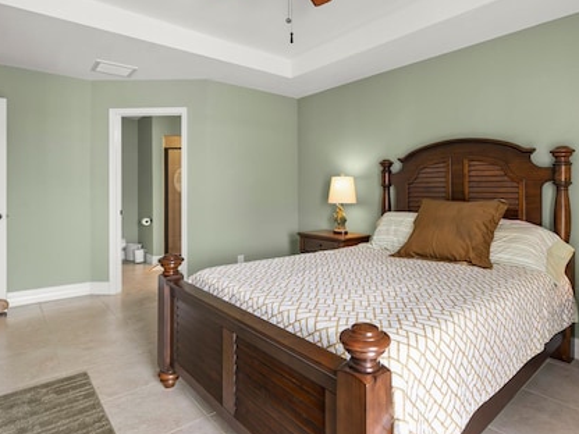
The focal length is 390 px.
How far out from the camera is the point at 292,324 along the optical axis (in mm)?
1589

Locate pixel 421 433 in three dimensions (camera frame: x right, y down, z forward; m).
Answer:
(0.41, 0.67, 1.22)

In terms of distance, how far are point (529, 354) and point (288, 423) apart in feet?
4.26

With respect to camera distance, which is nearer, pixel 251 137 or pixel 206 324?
pixel 206 324

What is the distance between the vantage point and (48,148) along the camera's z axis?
426cm

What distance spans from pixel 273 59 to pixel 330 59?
72 centimetres

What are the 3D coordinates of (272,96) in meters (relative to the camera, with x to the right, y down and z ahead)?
(-0.21, -1.53, 4.83)

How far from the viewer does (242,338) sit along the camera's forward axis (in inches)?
67.6

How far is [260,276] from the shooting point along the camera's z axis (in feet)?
7.35

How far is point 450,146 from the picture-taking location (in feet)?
10.5

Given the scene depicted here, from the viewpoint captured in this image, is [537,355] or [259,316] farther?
[537,355]

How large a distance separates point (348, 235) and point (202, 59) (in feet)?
7.32

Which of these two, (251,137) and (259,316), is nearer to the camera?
(259,316)

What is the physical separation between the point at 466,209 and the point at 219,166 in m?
2.77

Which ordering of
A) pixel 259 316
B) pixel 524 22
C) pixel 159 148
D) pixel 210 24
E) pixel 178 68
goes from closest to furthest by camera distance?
pixel 259 316 → pixel 524 22 → pixel 210 24 → pixel 178 68 → pixel 159 148

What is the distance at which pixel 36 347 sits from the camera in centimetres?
307

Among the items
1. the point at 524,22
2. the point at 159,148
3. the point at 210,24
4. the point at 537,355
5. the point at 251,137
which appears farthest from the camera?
the point at 159,148

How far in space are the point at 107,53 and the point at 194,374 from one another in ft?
9.41

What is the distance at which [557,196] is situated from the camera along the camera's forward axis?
8.50 feet

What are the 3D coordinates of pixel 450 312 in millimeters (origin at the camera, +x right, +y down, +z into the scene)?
(639, 374, 1517)

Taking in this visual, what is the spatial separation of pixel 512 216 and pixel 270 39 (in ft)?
8.62

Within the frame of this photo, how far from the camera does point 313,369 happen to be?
1.31 metres

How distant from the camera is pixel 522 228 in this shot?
2.56 metres
